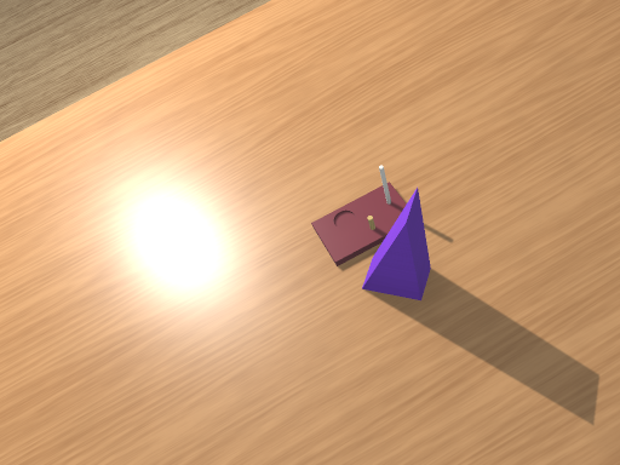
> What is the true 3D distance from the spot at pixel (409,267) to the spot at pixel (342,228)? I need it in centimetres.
15
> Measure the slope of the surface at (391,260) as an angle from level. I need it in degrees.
90
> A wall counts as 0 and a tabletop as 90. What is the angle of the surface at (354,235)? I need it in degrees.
90
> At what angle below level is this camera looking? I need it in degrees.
52
